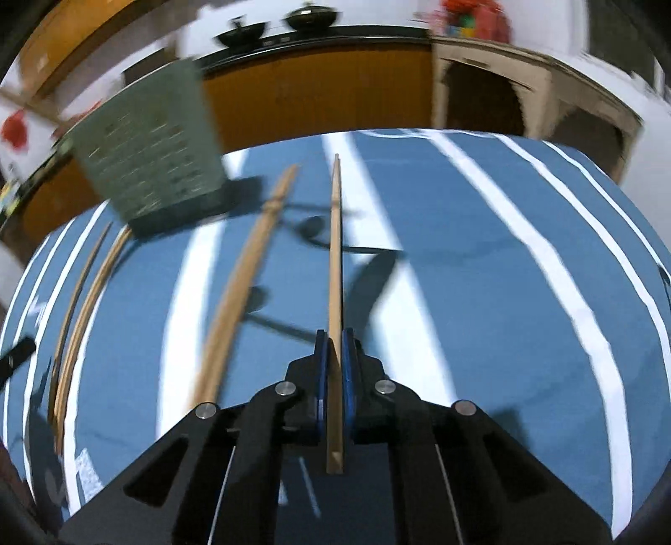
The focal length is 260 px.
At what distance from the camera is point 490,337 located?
124 mm

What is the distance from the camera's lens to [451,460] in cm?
5.1

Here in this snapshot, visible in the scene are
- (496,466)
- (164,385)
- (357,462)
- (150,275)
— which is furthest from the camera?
(150,275)

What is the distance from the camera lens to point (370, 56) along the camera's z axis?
36.46 inches

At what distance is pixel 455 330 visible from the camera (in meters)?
0.130

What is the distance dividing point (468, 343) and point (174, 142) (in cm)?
24.7

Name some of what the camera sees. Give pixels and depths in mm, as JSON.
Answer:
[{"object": "holder", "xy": [146, 154], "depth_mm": 156}]

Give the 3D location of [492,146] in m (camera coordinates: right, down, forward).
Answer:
(0.217, -0.174, 0.278)

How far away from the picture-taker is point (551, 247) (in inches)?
6.26

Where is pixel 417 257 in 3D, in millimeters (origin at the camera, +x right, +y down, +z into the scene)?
(54, -10, 166)

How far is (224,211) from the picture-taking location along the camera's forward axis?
8.72 inches

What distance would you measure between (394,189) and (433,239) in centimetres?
6.7

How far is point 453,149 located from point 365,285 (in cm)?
23.1

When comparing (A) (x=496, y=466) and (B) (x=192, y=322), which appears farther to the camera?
(B) (x=192, y=322)

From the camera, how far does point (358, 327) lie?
0.138 metres

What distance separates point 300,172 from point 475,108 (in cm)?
153.1

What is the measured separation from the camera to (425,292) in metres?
0.148
